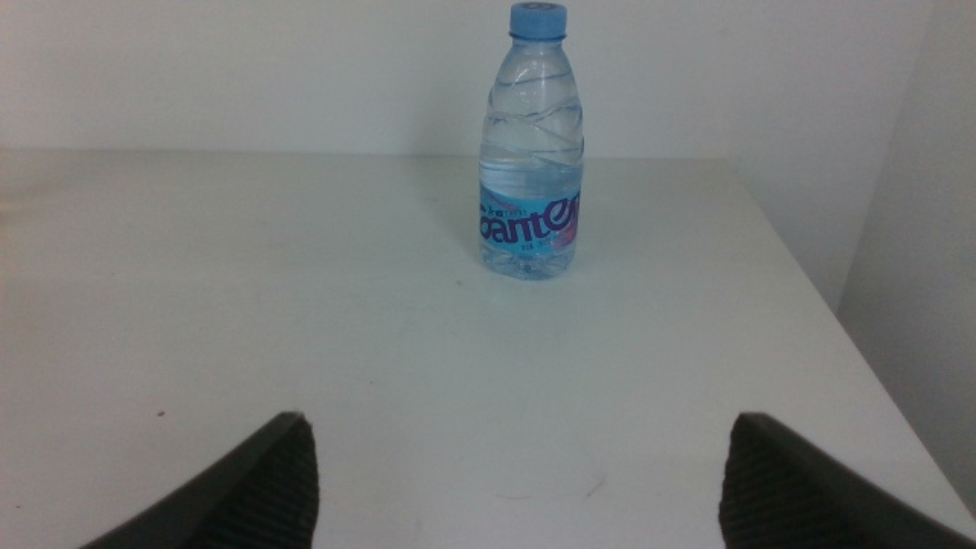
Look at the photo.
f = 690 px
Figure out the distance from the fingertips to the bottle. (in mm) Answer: 312
